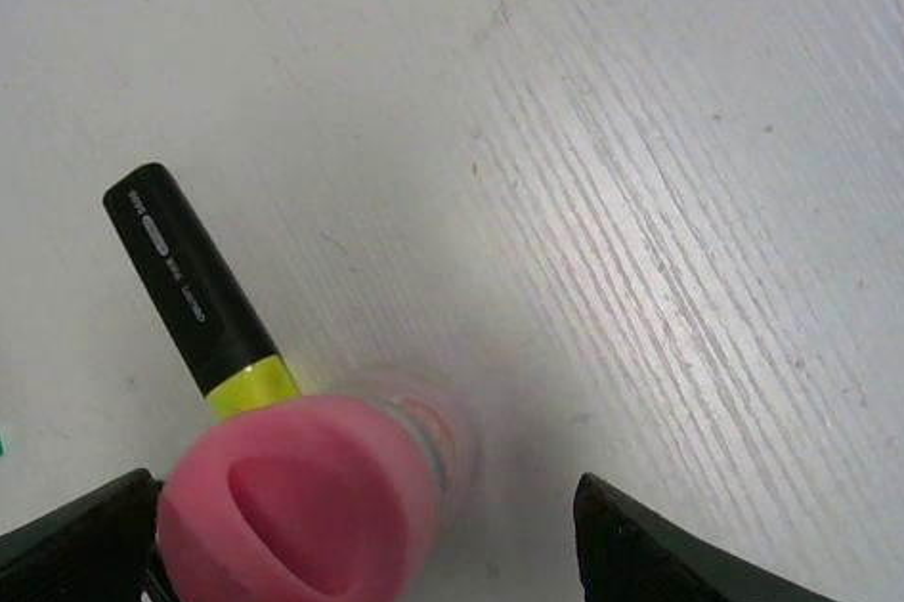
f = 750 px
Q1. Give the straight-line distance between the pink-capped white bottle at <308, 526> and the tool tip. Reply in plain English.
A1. Distance from the claw tips to the pink-capped white bottle at <308, 526> is estimated at 37 millimeters.

